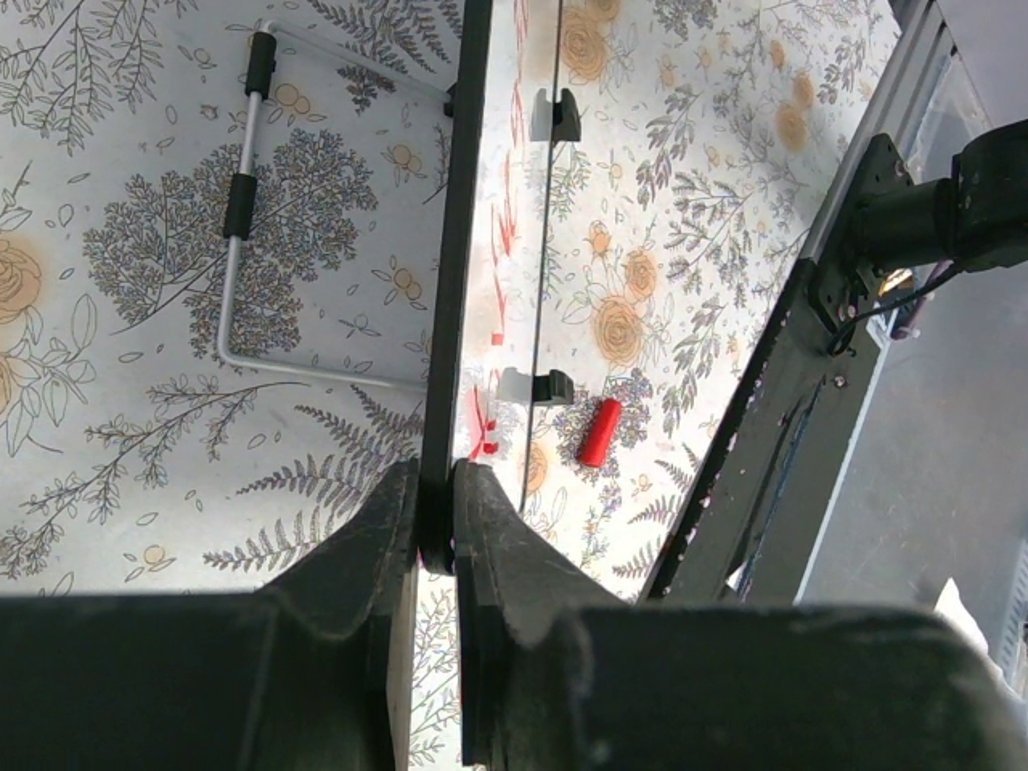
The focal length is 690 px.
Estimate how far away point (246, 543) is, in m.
0.285
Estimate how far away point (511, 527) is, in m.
0.101
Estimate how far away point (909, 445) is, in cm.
60.2
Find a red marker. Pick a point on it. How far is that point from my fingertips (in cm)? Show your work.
Where the fingertips would meet: pixel (444, 480), depth ≈ 14.9 cm
Red marker: pixel (590, 456), depth ≈ 38.4 cm
Ahead = object depth − fingertip depth = 38.4 − 14.9 = 23.5 cm
Right of the fingertips ≈ 7.7 cm
Down from the fingertips ≈ 1.7 cm
Straight-line distance = √(ahead² + right² + down²) = √(23.5² + 7.7² + 1.7²) = 24.8 cm
